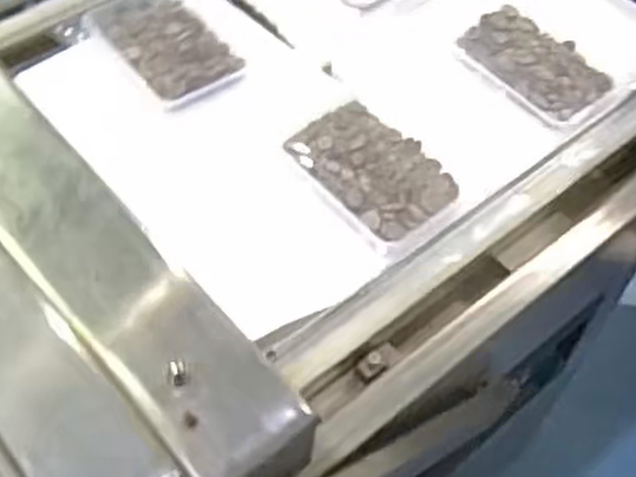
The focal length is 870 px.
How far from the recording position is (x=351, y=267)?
27.21 inches

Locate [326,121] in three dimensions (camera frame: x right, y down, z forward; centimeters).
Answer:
(0.7, -10.7, 78.8)

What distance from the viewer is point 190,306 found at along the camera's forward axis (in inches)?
20.91

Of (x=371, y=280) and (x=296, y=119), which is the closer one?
(x=371, y=280)

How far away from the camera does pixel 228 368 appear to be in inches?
19.98

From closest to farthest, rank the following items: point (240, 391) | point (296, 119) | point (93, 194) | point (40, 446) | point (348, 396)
point (40, 446), point (240, 391), point (93, 194), point (348, 396), point (296, 119)

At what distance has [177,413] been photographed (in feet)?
1.64

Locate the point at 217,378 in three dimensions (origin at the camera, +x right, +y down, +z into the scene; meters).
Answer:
(-0.058, 0.081, 0.506)

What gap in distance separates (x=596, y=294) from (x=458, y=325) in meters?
0.35

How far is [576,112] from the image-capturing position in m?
0.81

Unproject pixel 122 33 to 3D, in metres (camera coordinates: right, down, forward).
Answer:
(-0.192, -0.201, 0.840)

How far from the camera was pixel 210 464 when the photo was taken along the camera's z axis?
1.583ft

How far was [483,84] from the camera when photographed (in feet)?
2.69

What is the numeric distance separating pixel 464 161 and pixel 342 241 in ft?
0.46

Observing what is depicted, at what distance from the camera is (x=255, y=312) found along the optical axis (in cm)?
65.5

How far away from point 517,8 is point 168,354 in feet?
1.88

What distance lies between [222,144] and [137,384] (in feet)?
1.00

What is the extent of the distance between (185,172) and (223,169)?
0.03 metres

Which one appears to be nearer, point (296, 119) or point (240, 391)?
point (240, 391)

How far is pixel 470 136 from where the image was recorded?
2.562ft

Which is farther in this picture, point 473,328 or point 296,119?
point 296,119

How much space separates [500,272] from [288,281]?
0.601ft

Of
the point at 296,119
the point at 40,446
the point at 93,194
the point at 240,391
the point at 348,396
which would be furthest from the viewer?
the point at 296,119
